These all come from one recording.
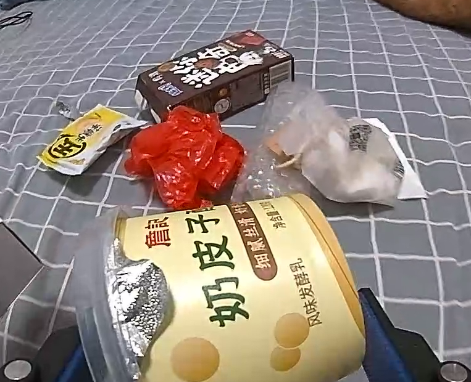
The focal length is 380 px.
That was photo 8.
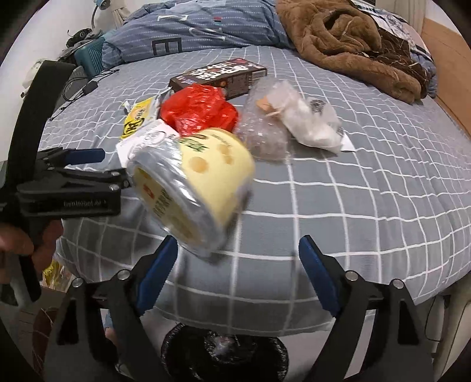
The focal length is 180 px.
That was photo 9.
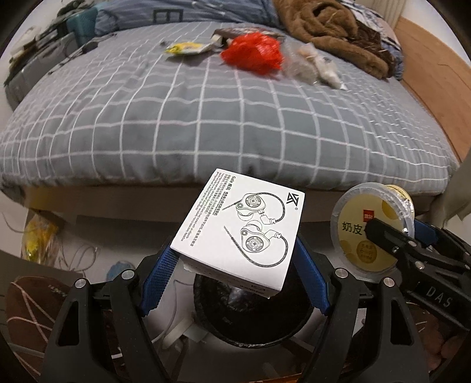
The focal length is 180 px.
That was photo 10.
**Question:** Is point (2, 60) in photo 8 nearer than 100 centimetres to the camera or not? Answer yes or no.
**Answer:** yes

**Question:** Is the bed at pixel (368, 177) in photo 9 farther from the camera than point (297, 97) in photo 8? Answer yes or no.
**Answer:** no

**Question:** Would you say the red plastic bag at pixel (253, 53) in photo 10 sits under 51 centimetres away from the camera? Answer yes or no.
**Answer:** yes

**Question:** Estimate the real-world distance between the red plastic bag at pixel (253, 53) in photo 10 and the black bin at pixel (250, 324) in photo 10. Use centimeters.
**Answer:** 59 centimetres

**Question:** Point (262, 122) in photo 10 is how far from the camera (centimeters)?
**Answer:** 20 centimetres

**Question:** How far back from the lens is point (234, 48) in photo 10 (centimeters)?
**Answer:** 23 centimetres

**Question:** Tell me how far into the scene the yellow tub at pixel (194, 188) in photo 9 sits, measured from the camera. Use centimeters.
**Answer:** 9 centimetres

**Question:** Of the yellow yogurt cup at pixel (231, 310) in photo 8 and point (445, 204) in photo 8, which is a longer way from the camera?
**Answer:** point (445, 204) in photo 8

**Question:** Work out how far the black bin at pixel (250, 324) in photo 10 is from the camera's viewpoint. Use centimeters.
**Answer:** 39 centimetres

